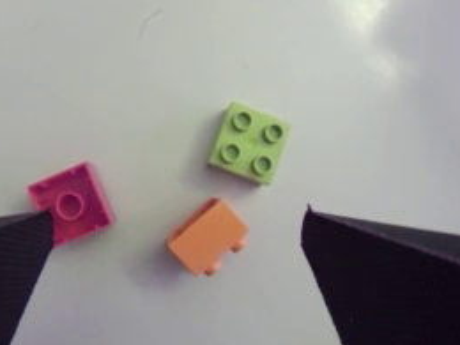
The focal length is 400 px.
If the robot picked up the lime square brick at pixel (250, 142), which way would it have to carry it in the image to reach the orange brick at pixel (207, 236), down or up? down
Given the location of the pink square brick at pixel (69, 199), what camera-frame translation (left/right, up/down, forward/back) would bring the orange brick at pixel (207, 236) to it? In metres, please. left 0.063 m, up 0.013 m, forward 0.013 m
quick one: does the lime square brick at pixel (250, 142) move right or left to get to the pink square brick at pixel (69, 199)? left
